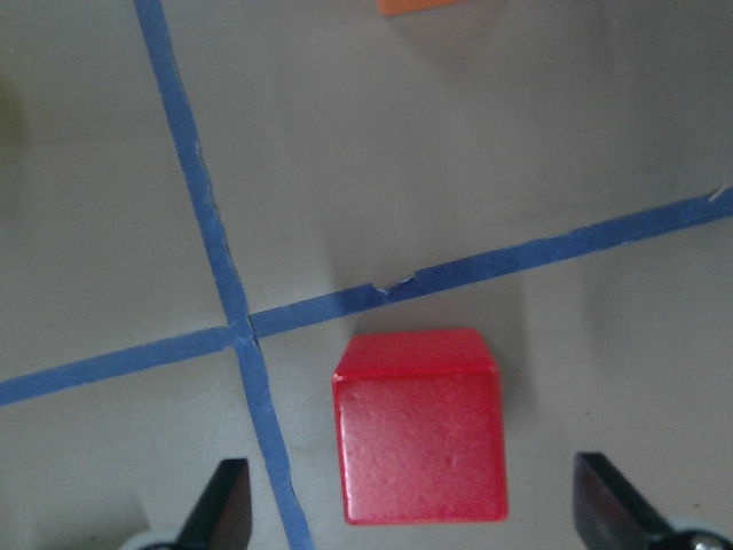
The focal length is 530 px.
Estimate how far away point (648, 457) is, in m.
0.200
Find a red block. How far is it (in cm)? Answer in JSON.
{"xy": [416, 394], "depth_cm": 15.6}
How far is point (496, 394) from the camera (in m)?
0.155
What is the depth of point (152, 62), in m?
0.198
